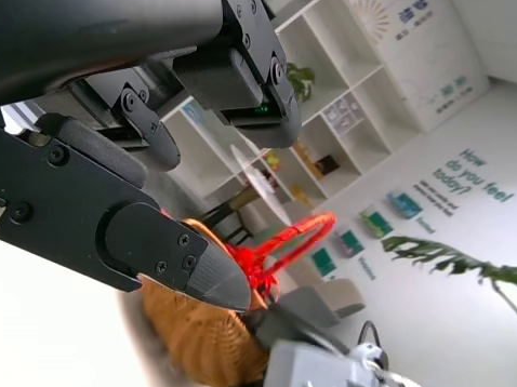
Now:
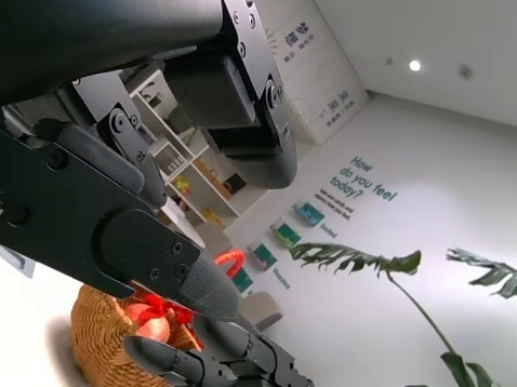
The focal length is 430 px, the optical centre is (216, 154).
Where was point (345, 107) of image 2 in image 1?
[461, 94]
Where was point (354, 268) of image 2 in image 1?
[453, 271]
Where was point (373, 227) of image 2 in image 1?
[479, 228]
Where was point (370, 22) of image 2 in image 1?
out of view
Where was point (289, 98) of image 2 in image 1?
[396, 80]
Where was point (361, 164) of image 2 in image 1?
[472, 158]
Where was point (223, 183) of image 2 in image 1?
[315, 163]
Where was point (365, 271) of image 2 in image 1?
[466, 276]
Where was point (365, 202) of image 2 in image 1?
[472, 200]
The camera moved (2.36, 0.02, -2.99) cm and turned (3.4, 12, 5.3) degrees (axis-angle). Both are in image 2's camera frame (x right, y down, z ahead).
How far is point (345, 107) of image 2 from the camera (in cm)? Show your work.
Match in image 1: (461, 94)
Lens distortion: small
Without the rotation = (461, 94) rotated by (-3.4, -12, -5.3) degrees = (347, 108)
Shift in x = 347 - 345 = 2 px, too small to triangulate
Depth by eye ≈ 421.5 cm
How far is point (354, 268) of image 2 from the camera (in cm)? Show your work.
Match in image 1: (453, 271)
Lens distortion: small
Without the rotation = (453, 271) rotated by (-3.4, -12, -5.3) degrees = (359, 270)
Shift in x = 359 - 354 = 5 px, too small to triangulate
Depth by eye ≈ 195.0 cm
